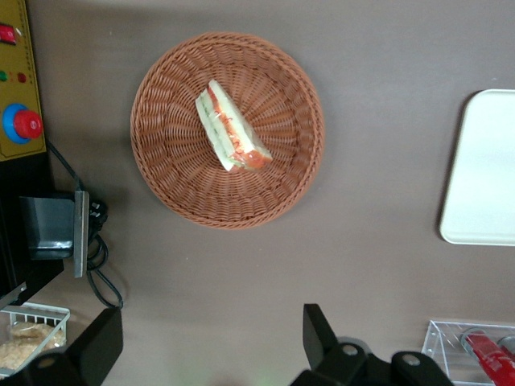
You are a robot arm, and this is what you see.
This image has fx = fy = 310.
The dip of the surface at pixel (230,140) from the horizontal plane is 37 deg.
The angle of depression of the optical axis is 73 deg.
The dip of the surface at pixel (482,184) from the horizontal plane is 1 deg.
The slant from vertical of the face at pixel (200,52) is 35 deg.
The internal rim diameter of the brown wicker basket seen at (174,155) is 27.5 cm.
